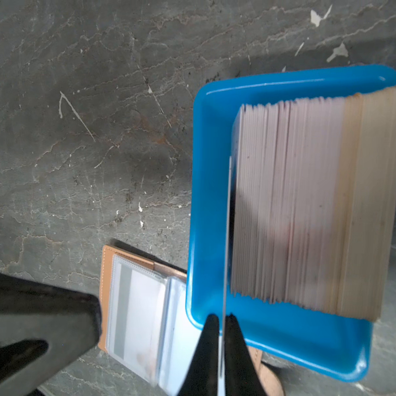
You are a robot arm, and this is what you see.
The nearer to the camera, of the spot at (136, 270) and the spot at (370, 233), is the spot at (370, 233).
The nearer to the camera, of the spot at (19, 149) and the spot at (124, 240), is the spot at (124, 240).
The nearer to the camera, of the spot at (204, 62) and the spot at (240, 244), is the spot at (240, 244).
